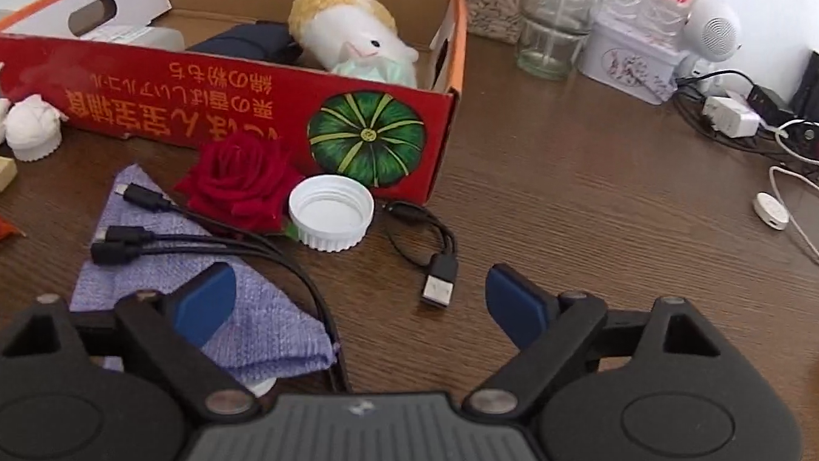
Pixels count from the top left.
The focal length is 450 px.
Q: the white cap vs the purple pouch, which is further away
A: The white cap
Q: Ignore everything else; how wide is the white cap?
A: 1.6 inches
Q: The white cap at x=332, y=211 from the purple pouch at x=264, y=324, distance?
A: 3.0 inches
